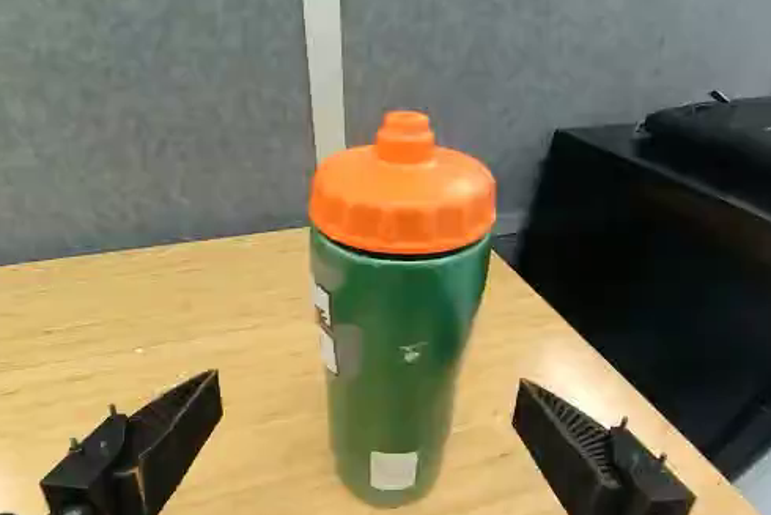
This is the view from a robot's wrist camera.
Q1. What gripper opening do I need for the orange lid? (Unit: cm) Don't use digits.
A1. six centimetres

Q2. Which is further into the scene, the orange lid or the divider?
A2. the divider

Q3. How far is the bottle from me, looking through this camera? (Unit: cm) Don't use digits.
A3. fourteen centimetres

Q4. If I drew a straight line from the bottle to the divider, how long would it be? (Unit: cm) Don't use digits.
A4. forty-seven centimetres

